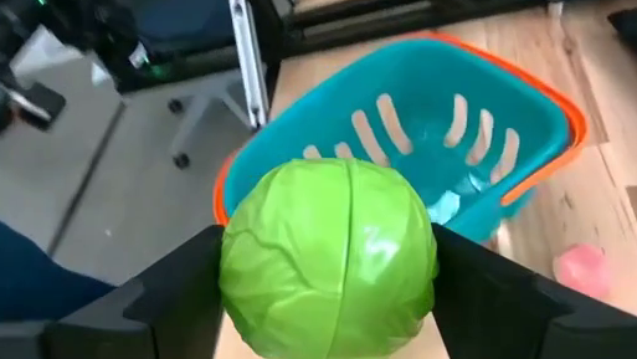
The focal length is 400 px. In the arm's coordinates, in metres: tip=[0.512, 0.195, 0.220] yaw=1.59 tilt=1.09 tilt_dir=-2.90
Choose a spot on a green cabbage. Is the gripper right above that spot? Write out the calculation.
Green cabbage: pixel (328, 259)
Going straight down, the gripper lands at: (327, 241)
Offset right in the picture ≈ 0.006 m
Offset up in the picture ≈ -0.016 m
Picture right, in the arm's axes = (cos(yaw), sin(yaw)) = (cos(1.59), sin(1.59)) = (-0.019, 1.000)
Picture up, in the arm's axes = (-sin(yaw), cos(yaw)) = (-1.000, -0.019)
Move = offset right × picture right + offset up × picture up = 0.006 × (-0.019, 1.000) + (-0.016) × (-1.000, -0.019) = (0.016, 0.006) m
Goal = tip + move = (0.512, 0.195) + (0.016, 0.006) = (0.528, 0.201) m
Distance to move = √(0.016² + 0.006²) = 0.017 m
Lined up (within 0.02 m)? 0.017 < 0.02, so yes
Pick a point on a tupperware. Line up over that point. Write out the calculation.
Tupperware: pixel (530, 97)
Going straight down, the gripper lands at: (327, 241)
Offset right in the picture ≈ 0.108 m
Offset up in the picture ≈ 0.149 m
Picture right, in the arm's axes = (cos(yaw), sin(yaw)) = (cos(1.59), sin(1.59)) = (-0.019, 1.000)
Picture up, in the arm's axes = (-sin(yaw), cos(yaw)) = (-1.000, -0.019)
Move = offset right × picture right + offset up × picture up = 0.108 × (-0.019, 1.000) + 0.149 × (-1.000, -0.019) = (-0.151, 0.105) m
Goal = tip + move = (0.512, 0.195) + (-0.151, 0.105) = (0.361, 0.300) m
Distance to move = √((-0.151)² + 0.105²) = 0.184 m
Lined up already (within 0.02 m)? 0.184 ≥ 0.02, so no
